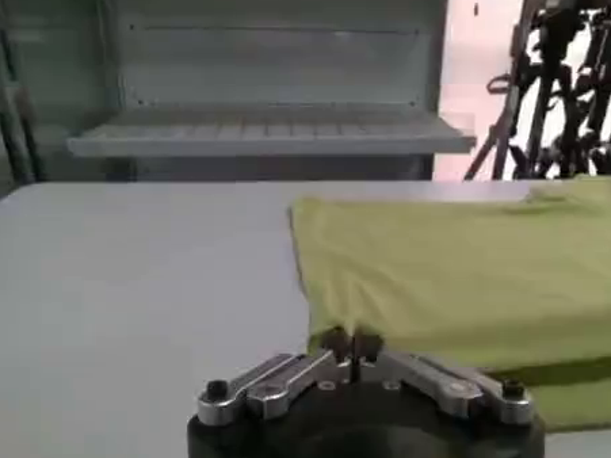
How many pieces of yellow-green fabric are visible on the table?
One piece

checking depth order, pixel (8,435) or pixel (588,149) nearer the camera? Format: JSON
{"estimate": "pixel (8,435)"}

Work out how far pixel (262,198) is from the spot at (526,275). I need it in centimetres. Format: JSON
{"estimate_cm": 27.6}

How do pixel (344,172) and pixel (262,198) compare, which is closer to the camera? Format: JSON
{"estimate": "pixel (262,198)"}

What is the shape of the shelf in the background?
The shelf is a flat, elongated rectangle.

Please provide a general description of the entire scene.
A robotic gripper with metal linkages extends over a white table on which a yellow-green cloth is spread towards the right. Behind the table stands a grey shelving unit, and dark equipment resembling tripods is visible at the upper right.

Where along the depth axis is the spot at (526,275), counting from the camera (centimetres)? Format: JSON
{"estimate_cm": 34.4}

